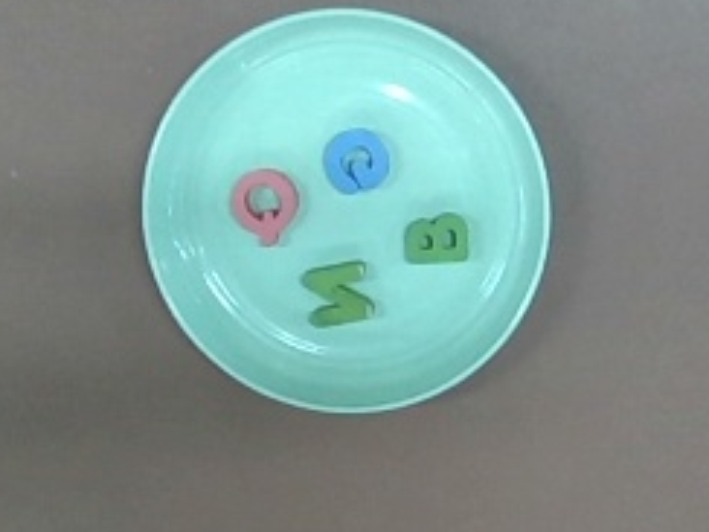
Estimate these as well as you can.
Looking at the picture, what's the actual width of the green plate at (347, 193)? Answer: 19.7 cm
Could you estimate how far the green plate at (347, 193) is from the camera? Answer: 56.2 cm
